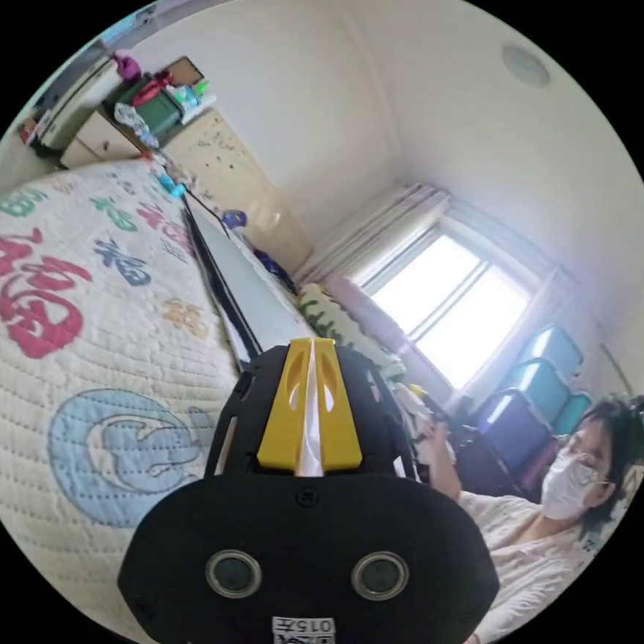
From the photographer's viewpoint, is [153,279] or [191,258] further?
[191,258]

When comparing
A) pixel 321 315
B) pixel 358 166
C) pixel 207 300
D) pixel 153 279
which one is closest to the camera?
pixel 153 279

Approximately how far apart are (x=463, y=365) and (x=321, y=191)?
4.724m

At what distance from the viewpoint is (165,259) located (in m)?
0.540

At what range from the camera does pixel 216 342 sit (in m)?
0.489

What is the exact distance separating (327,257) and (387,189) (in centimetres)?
292.6

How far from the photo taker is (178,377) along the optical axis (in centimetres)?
29.7

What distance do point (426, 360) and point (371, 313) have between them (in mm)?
1469

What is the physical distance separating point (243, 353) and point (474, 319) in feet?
14.774

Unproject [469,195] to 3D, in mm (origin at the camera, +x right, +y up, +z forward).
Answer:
(3531, 3046, 3679)

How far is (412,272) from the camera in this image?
15.274ft

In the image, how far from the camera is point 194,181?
223.4cm

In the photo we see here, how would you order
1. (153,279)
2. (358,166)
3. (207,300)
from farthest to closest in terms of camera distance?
(358,166) > (207,300) > (153,279)

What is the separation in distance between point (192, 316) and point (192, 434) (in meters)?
0.326

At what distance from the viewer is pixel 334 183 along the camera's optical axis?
4266mm

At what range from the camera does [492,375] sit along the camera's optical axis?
2.714m

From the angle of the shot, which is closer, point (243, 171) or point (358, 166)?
point (243, 171)

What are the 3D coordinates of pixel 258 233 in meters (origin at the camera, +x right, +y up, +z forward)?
(-1.308, 1.871, 4.020)

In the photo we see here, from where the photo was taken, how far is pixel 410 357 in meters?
3.534

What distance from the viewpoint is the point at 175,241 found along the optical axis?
28.61 inches

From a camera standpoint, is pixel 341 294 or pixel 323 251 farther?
pixel 323 251

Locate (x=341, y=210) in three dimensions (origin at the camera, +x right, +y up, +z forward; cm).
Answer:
(53.1, 287.8, 491.0)

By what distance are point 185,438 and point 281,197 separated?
459.5cm
